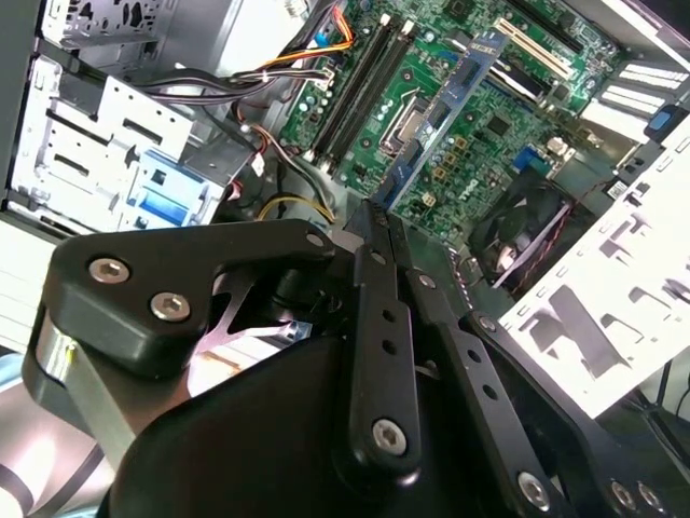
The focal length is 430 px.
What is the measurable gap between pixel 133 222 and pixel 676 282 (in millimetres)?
599

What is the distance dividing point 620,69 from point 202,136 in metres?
0.39

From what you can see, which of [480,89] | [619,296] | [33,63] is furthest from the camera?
[619,296]

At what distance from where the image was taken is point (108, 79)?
280 millimetres

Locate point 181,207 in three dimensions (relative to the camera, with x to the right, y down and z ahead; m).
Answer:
(-0.120, -0.035, 0.316)

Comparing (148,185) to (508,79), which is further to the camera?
(508,79)

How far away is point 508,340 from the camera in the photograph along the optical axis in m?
0.12

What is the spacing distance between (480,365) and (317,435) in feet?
0.14

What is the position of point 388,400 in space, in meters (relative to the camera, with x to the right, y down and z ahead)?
(0.008, 0.024, 0.072)

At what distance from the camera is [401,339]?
8.9cm

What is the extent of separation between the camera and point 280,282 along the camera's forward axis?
0.11 metres

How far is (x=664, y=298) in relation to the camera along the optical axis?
52.3cm

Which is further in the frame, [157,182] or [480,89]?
[480,89]

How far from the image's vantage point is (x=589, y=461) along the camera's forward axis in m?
0.09

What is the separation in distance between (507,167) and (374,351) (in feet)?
1.36

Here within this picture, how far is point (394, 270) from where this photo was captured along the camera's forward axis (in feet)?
0.40

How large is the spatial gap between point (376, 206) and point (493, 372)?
89mm

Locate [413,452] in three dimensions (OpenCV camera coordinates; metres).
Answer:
(0.011, 0.030, 0.065)

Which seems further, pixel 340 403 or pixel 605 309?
pixel 605 309

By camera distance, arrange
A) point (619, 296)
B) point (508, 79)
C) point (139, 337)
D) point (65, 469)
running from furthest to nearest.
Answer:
point (619, 296)
point (65, 469)
point (508, 79)
point (139, 337)

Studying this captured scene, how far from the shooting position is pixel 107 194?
32.0 centimetres

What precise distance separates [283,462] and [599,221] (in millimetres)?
318

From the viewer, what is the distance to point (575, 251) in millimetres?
318
